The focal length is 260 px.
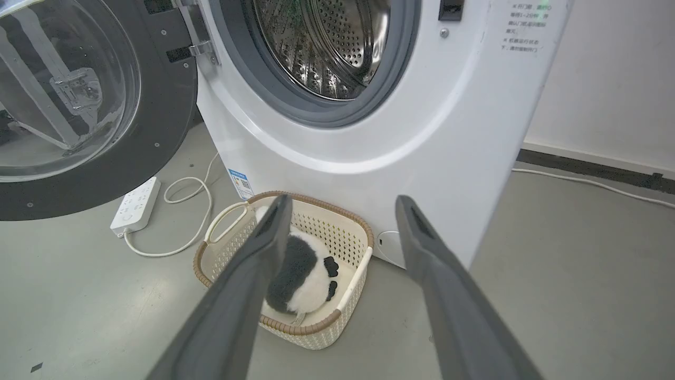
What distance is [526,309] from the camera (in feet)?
1.560

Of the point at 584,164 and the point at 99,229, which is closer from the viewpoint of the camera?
the point at 584,164

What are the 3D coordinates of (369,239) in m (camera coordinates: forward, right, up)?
(0.450, 0.059, -0.092)

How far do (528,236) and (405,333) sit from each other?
38.1 centimetres

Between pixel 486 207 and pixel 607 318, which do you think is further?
pixel 607 318

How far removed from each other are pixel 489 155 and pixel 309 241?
336 mm

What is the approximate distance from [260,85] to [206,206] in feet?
1.619

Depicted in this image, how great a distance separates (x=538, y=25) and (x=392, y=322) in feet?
1.598

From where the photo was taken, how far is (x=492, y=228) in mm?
622

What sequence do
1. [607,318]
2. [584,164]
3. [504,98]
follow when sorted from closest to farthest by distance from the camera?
[504,98] < [607,318] < [584,164]

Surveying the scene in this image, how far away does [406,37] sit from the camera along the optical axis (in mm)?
287

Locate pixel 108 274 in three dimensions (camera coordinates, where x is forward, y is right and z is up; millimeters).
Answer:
(647, -585, -228)

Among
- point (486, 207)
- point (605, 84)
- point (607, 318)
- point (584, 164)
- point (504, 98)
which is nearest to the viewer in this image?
point (504, 98)

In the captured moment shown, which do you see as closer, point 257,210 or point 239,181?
point 257,210

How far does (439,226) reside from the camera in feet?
1.326

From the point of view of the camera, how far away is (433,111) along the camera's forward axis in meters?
0.317

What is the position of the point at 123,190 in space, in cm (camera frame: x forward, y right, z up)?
(46.5, -38.9, -0.7)

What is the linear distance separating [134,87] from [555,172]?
1025 millimetres

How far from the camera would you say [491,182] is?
31.5cm

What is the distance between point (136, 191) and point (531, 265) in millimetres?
1159

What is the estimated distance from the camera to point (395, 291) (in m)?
0.533

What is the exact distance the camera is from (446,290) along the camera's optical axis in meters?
0.070

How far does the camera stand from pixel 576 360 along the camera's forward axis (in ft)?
1.325
